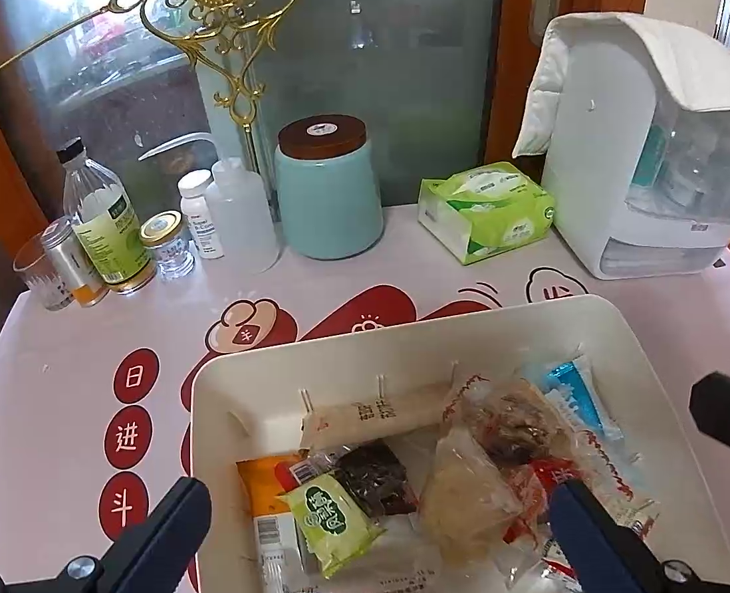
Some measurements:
<question>Is the small green pack at pixel (335, 524) less than 5.5 inches away from where the picture was taken?</question>
<answer>no</answer>
<question>Let me know the depth of the teal canister at pixel (328, 189). In inches, please. Number only.</question>
<answer>15.2</answer>
<question>Looking at this photo, what's the depth of the green tissue pack at pixel (485, 212)? In inches, please. Number only.</question>
<answer>15.8</answer>
<question>Please tell me the depth of the white tray at pixel (511, 322) as seen from the camera. In inches, please. Number only.</question>
<answer>11.3</answer>
<question>Which object, the surface at (412, 98) or the surface at (346, 415), has more distance to the camera?</question>
<answer>surface at (412, 98)</answer>
